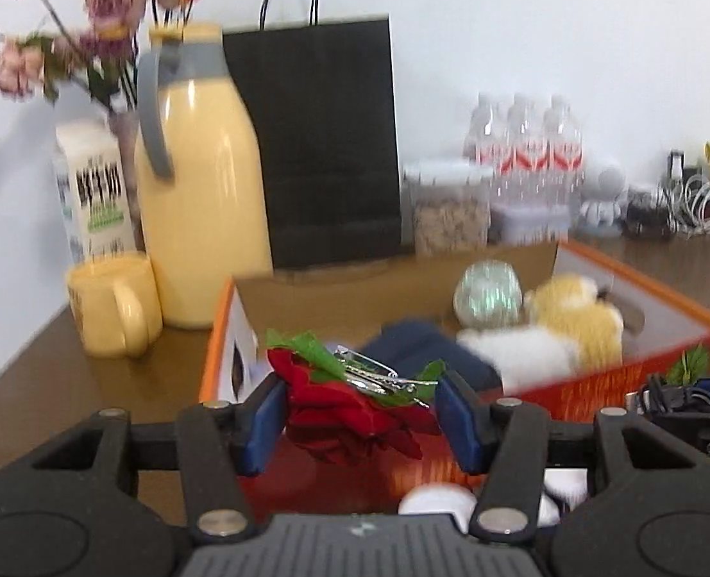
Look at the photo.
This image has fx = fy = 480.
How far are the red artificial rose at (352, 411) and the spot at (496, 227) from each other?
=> I get 0.567 m.
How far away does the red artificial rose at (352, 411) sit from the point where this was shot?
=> About 0.141 m.
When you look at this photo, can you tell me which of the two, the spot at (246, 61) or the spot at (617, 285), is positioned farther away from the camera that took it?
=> That would be the spot at (246, 61).
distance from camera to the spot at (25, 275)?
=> Roughly 0.704 m.
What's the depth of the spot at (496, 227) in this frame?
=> I'd estimate 0.657 m.
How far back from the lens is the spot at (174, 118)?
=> Roughly 0.424 m.
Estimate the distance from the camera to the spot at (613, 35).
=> I'd estimate 0.667 m.
